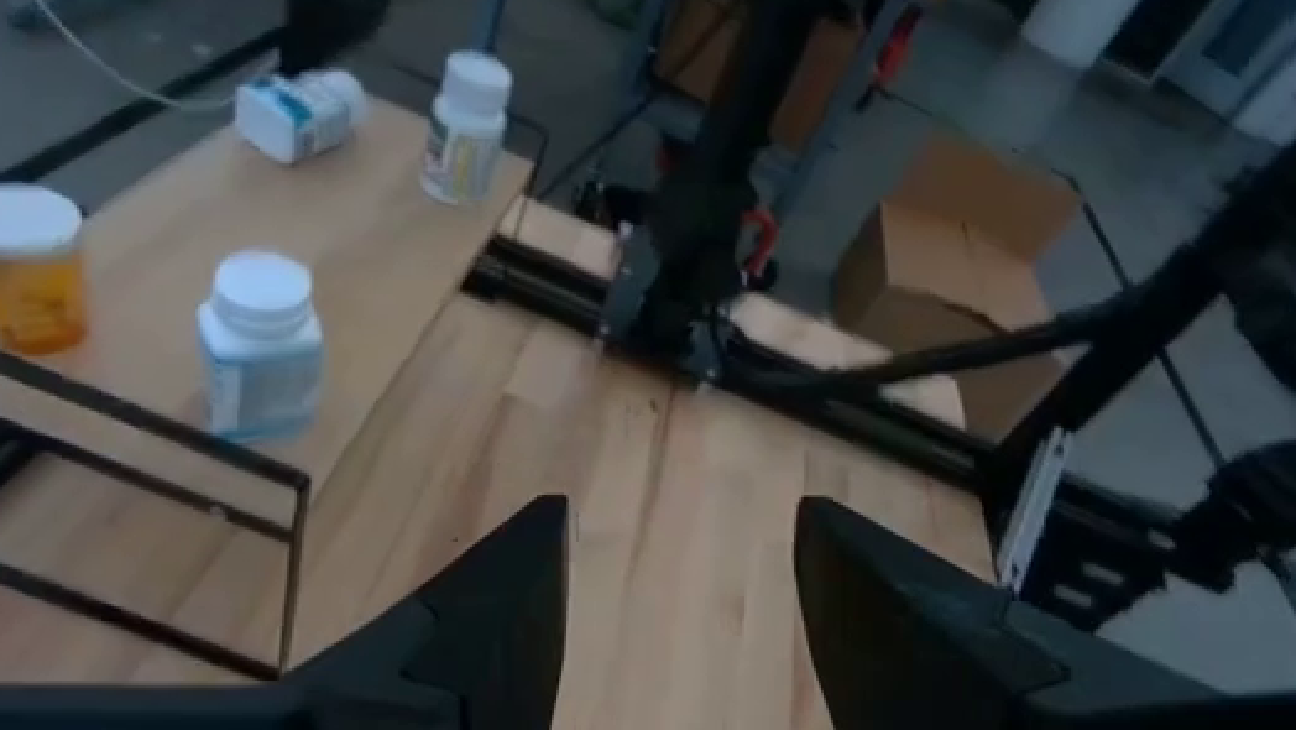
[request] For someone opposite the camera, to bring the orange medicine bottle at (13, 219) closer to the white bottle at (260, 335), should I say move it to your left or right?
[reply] left
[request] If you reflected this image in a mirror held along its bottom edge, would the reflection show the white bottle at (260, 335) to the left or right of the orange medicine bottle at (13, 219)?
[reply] right
